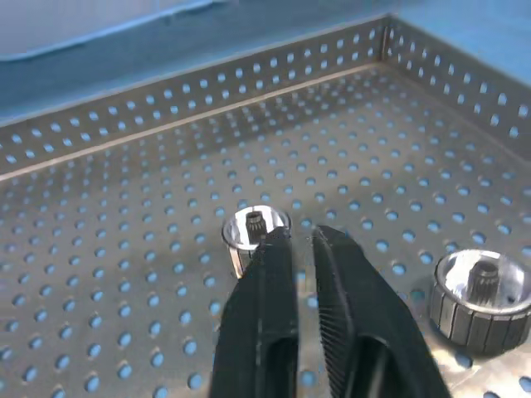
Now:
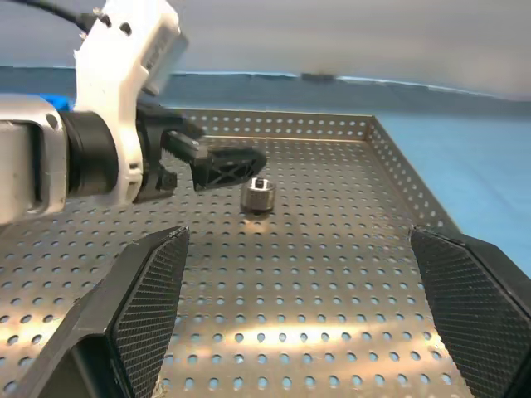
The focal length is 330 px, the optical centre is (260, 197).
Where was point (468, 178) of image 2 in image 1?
out of view
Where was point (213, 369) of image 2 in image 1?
out of view
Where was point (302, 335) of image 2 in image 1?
out of view
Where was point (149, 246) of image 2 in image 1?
on the gripper
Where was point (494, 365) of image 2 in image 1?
on the gripper
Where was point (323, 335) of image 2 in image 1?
out of view
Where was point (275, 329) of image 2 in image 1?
out of view
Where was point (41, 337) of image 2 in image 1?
out of view
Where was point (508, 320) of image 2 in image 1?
on the gripper
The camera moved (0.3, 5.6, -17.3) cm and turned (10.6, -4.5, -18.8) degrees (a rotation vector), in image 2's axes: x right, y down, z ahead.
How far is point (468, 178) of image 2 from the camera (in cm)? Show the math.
In image 1: out of view, so can't triangulate
Depth by eye: about 43.3 cm
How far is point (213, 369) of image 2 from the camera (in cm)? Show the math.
In image 1: out of view, so can't triangulate
Depth by eye: about 21.7 cm
